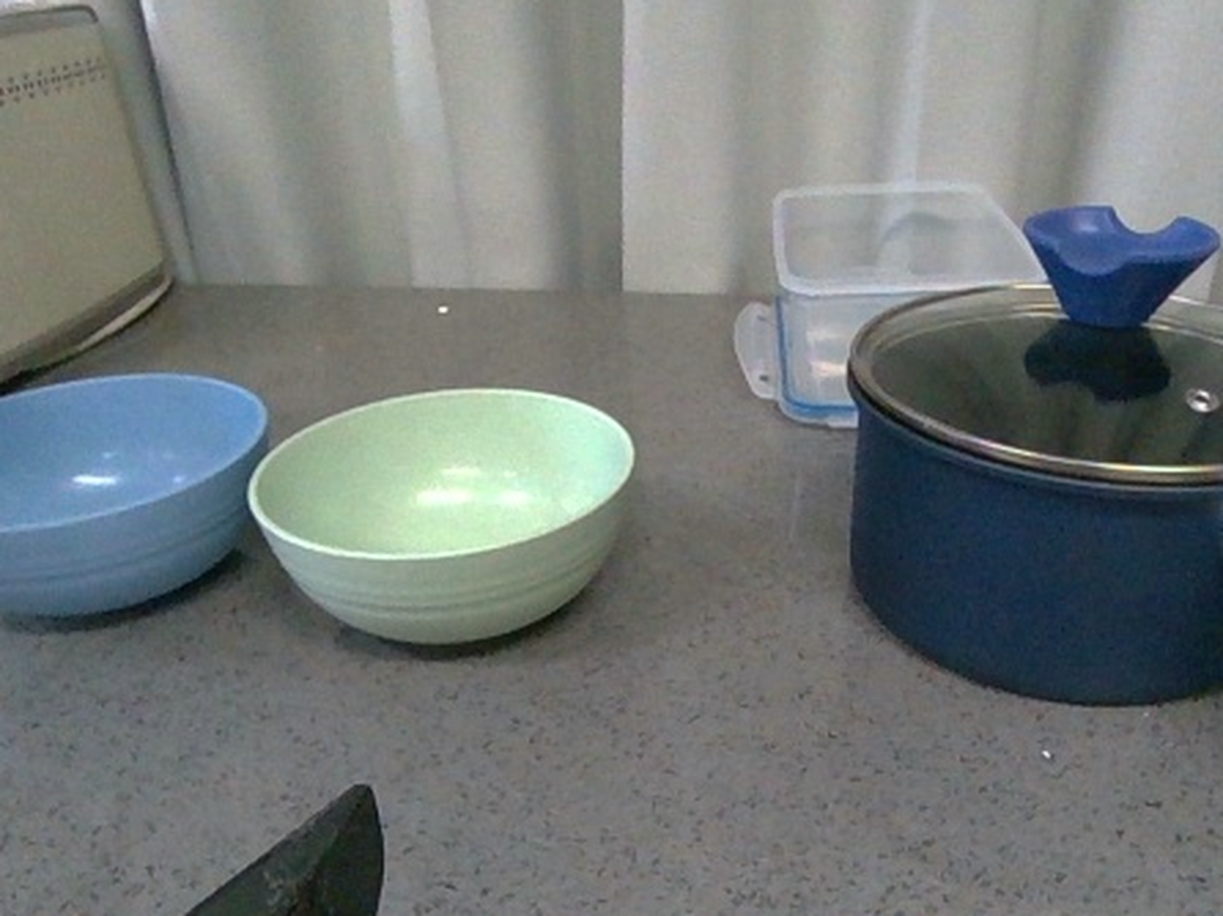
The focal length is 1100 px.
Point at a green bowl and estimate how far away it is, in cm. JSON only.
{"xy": [440, 516], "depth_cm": 44.4}
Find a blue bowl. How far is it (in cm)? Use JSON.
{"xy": [89, 519], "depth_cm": 36.0}
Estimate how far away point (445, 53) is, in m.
0.68
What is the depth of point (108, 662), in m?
0.38
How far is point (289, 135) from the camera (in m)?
0.72
